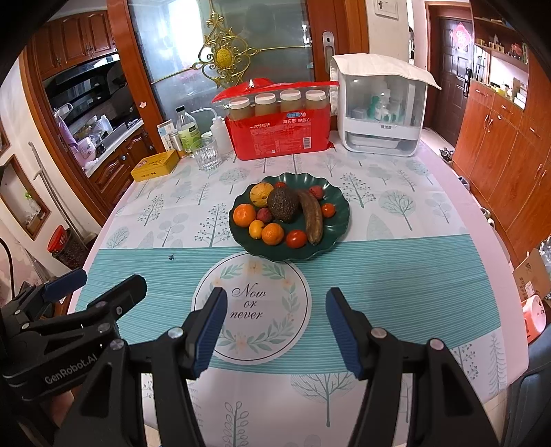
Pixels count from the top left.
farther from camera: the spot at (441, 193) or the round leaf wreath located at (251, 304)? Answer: the spot at (441, 193)
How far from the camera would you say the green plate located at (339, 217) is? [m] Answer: 0.397 meters
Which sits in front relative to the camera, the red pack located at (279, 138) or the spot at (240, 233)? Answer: the spot at (240, 233)
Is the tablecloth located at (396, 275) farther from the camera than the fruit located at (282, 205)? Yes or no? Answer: no
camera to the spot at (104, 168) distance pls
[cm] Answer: 110.9 centimeters
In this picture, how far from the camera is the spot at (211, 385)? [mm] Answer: 247 millimeters
